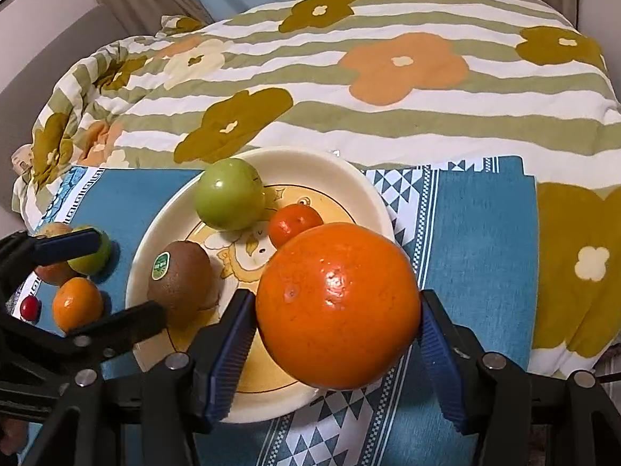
* **the large orange at [336, 298]_width:** 54 mm.
* **front-most of the green apple at [230, 190], the large orange at [336, 298]:** The large orange.
* **the cream plate camera distance:** 249 mm.
